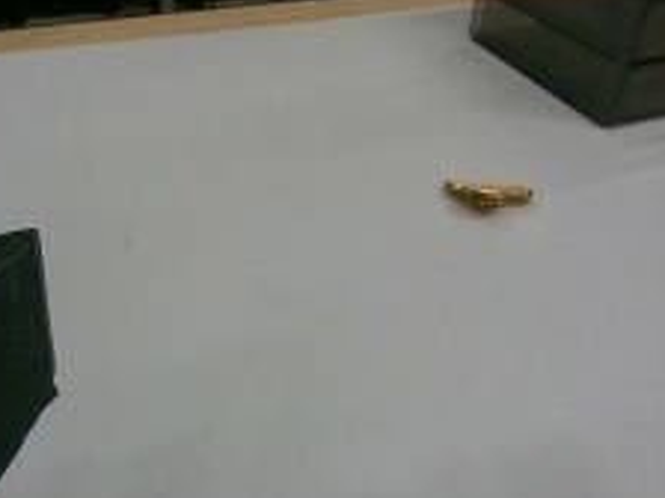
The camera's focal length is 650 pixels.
Depth order question: does the surface at (x=19, y=354) come after the surface at (x=562, y=63) going away from the camera? Reply YES or NO. NO
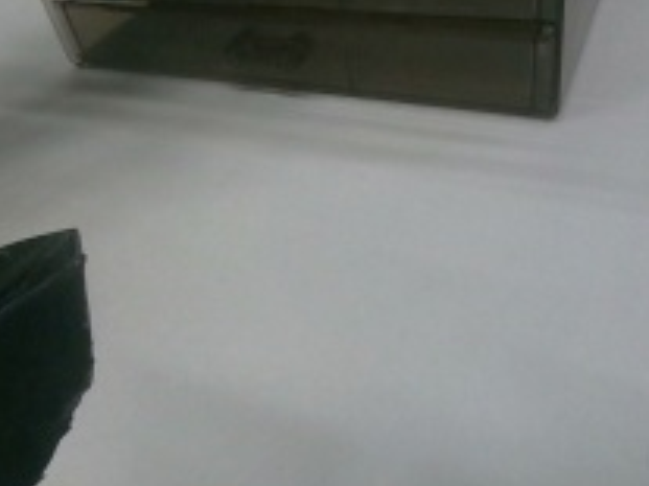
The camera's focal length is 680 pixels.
Depth order question: does the surface at (x=440, y=126) come after the surface at (x=399, y=293) going away from the camera? Reply YES or NO. YES
